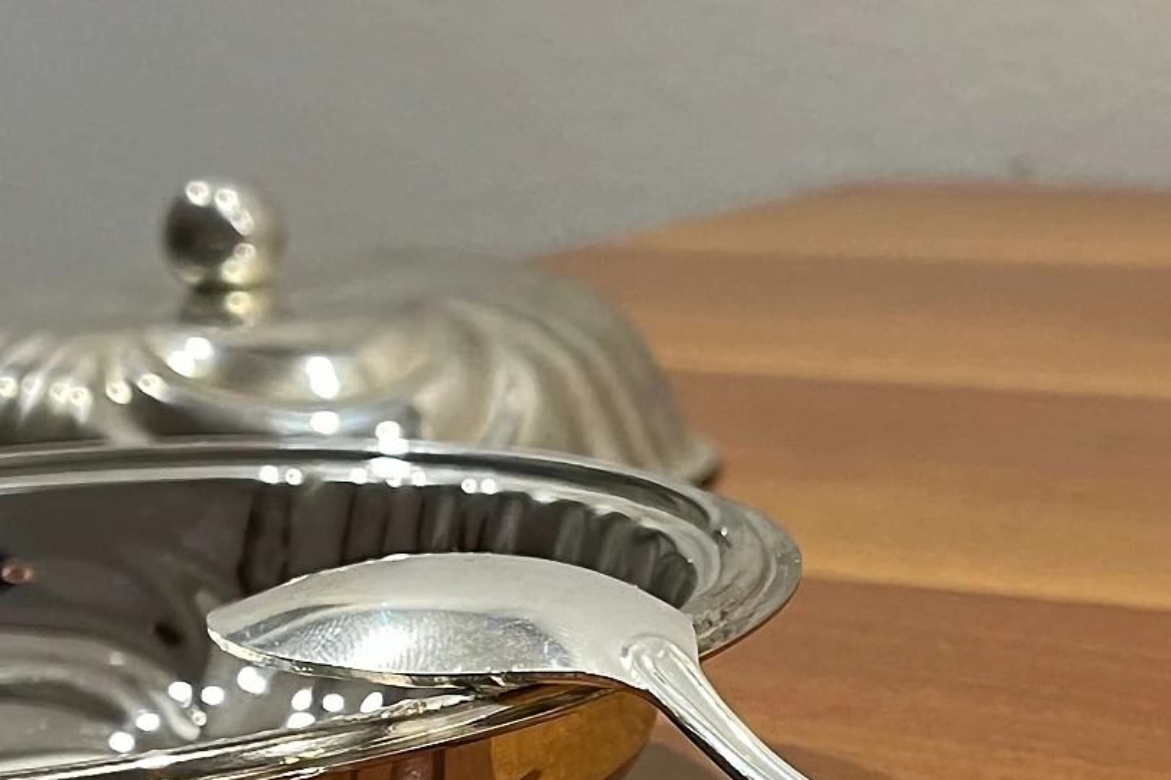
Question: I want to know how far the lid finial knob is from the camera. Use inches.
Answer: ~25.6 inches

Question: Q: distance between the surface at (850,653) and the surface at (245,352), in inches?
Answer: ~6.4 inches

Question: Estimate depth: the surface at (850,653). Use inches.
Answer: ~21.2 inches

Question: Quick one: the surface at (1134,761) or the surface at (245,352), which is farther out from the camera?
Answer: The surface at (245,352)

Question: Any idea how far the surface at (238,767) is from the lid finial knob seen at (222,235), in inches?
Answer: ~12.7 inches

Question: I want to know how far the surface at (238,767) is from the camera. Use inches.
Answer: ~13.9 inches

